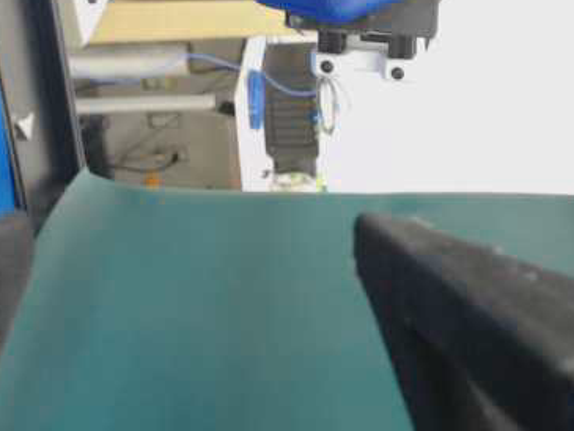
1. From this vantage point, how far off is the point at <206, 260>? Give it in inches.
34.5 inches
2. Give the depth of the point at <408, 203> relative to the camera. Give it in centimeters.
94.2 centimeters
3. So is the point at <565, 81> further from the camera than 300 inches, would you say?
no
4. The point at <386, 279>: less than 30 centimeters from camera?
yes
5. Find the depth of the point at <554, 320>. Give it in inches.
3.9 inches
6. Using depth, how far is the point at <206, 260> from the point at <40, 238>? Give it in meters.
0.145 meters
